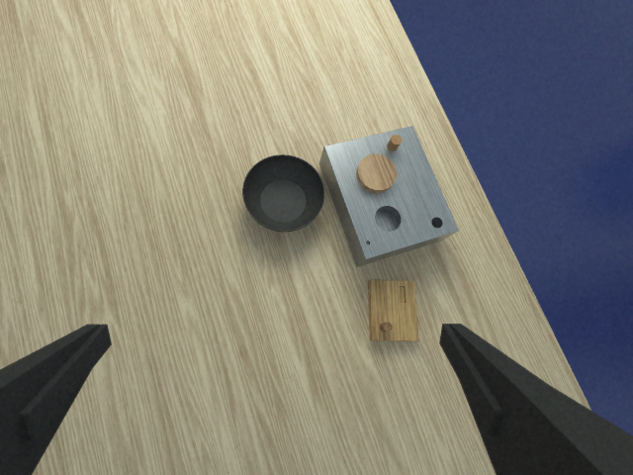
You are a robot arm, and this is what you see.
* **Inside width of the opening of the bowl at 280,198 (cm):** 8.1
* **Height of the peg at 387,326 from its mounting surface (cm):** 1.2
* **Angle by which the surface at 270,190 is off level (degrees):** 1
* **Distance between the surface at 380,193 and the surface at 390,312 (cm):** 12.0
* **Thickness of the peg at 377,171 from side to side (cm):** 4.0
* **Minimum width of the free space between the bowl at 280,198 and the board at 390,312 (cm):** 8.4
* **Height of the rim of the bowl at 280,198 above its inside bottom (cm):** 2.4
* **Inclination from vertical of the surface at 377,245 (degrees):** 90
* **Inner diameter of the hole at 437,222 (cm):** 1.2
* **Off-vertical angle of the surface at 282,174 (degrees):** 51
